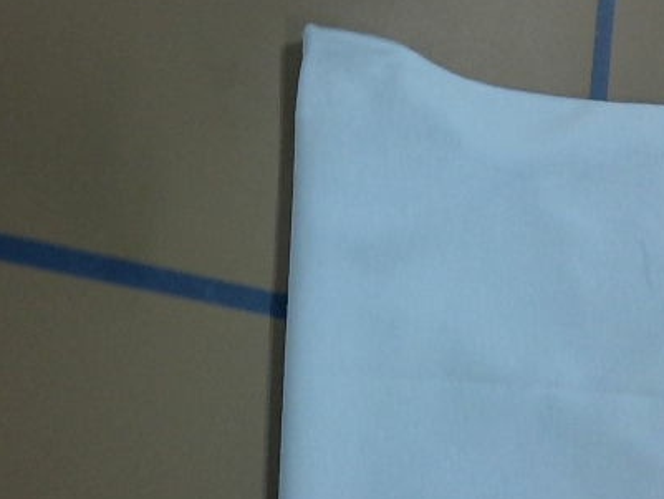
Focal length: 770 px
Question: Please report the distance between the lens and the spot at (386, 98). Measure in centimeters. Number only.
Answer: 32.3

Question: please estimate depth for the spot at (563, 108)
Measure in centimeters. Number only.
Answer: 35.6

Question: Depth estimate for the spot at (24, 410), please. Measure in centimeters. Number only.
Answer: 26.2

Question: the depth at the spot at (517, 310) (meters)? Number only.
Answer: 0.332

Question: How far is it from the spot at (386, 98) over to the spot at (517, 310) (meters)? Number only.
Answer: 0.106

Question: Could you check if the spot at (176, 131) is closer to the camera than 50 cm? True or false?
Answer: True

